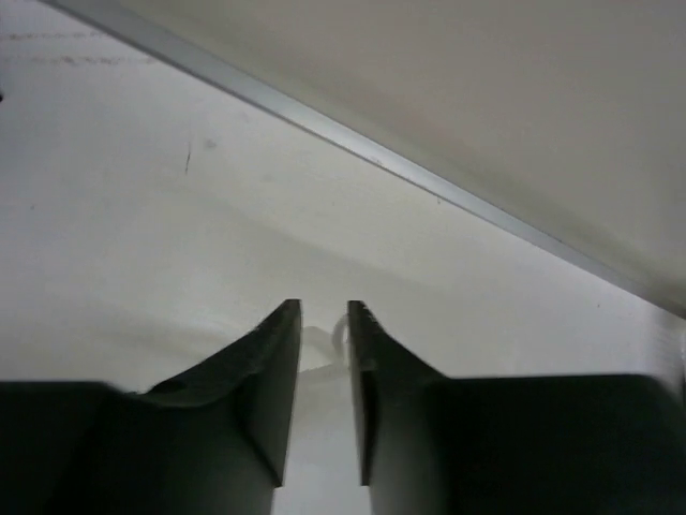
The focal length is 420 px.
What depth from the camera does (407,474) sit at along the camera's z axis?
0.053 metres

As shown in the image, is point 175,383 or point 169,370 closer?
point 175,383

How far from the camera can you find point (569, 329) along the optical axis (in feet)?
1.490

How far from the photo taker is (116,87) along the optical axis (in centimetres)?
28.3

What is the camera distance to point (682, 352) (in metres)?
0.548

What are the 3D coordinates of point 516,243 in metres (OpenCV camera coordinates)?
(0.191, -0.022, 0.440)

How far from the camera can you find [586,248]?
0.486 m

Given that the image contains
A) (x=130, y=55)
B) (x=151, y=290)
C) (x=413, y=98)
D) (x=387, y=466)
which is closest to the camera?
(x=387, y=466)

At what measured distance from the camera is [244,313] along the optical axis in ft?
0.970

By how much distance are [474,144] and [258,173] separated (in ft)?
0.625

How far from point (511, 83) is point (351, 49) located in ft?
0.384

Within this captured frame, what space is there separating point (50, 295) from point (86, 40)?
0.569 ft

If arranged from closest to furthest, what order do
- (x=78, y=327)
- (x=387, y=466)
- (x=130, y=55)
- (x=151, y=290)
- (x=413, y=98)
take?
(x=387, y=466) < (x=78, y=327) < (x=151, y=290) < (x=130, y=55) < (x=413, y=98)

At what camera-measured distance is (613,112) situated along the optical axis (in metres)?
0.297

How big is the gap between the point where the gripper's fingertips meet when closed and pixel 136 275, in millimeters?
171

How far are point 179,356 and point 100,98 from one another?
18.0cm

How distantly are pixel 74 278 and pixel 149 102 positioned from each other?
0.131m

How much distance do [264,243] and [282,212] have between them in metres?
0.029

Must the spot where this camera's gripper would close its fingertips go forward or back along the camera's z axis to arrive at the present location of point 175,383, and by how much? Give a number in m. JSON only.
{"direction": "back", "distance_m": 0.073}

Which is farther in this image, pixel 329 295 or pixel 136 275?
pixel 329 295

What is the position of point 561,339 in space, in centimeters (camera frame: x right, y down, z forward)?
(24.3, 8.2, 44.5)

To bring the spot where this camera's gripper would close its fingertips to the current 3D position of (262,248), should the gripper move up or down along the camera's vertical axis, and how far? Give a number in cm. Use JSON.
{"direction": "up", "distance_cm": 2.8}

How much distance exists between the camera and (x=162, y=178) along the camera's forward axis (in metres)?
0.286

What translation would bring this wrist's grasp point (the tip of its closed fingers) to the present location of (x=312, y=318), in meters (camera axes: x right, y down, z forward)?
(-0.012, 0.025, 0.169)

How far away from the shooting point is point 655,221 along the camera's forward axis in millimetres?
415

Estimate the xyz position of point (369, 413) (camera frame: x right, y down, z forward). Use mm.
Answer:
(6, 26, 71)

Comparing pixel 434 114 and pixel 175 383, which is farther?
pixel 434 114
